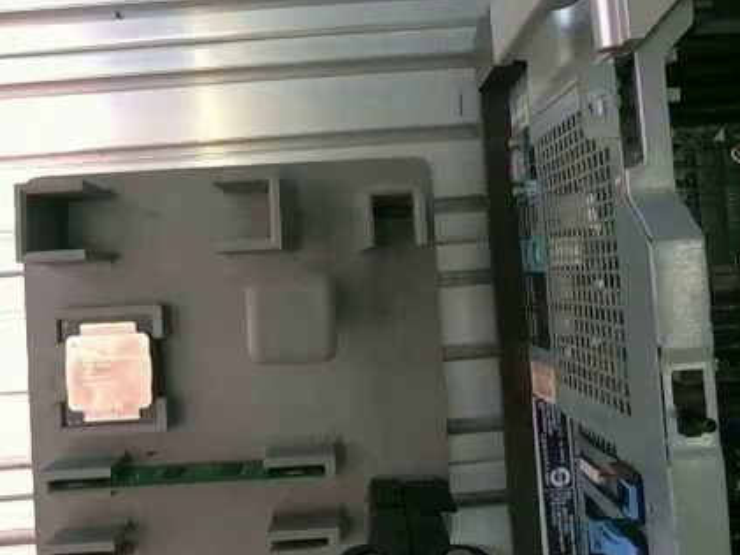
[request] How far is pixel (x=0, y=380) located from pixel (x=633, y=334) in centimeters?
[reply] Estimated: 31.8cm.
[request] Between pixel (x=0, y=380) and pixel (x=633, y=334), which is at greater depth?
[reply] Pixel (x=0, y=380) is farther.
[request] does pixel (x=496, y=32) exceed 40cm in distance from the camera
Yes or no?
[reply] no
